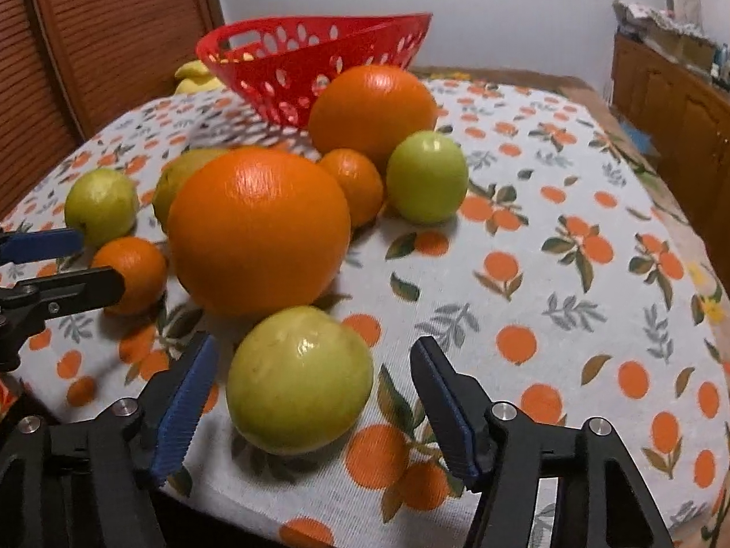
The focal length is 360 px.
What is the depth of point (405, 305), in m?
0.170
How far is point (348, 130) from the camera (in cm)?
21.7
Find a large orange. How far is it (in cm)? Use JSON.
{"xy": [258, 225], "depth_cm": 12.6}
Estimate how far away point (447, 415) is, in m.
0.080
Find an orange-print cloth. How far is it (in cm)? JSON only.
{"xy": [558, 290], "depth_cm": 15.8}
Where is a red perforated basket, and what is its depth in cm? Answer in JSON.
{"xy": [299, 54], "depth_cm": 23.0}
